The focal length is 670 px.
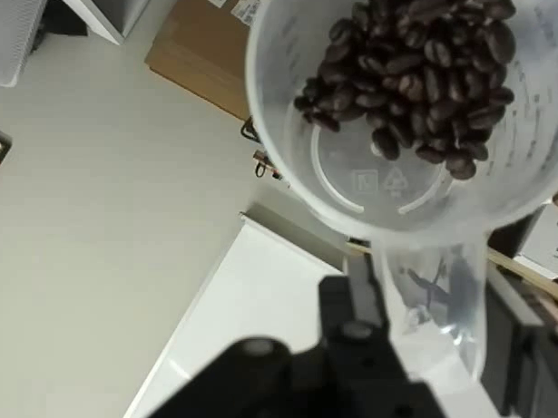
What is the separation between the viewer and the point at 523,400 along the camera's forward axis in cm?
13.4

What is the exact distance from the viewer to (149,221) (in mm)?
2654

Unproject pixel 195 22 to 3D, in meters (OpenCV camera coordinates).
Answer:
(-0.315, -0.707, 2.549)

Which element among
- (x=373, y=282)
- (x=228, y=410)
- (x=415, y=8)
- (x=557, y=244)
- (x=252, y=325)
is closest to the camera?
(x=228, y=410)

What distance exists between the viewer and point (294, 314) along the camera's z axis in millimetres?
2408

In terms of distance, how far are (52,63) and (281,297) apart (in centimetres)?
141.9

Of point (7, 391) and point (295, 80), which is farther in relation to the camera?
point (7, 391)

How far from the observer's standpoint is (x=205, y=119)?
2.65 m

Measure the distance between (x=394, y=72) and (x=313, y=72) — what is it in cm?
2.4

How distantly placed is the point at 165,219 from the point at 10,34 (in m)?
1.55

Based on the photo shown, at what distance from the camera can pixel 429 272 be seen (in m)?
0.16

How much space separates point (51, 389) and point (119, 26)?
1450 millimetres

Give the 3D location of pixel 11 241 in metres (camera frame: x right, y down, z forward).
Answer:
(-1.113, 0.137, 2.794)

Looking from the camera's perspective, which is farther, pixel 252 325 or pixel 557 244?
pixel 252 325

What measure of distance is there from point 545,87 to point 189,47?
247.0cm

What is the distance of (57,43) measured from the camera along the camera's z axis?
9.373 ft

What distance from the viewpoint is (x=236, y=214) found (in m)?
2.56

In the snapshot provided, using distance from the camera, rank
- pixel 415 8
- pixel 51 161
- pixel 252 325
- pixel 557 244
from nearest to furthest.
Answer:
pixel 415 8, pixel 557 244, pixel 252 325, pixel 51 161

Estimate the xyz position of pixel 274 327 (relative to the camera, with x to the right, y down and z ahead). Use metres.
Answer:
(-0.016, 0.435, 2.422)

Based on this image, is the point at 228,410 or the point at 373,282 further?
the point at 373,282

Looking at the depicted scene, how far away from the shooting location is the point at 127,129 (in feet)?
8.97

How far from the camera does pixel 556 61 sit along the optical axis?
16.5 cm

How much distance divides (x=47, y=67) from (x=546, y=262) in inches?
86.11
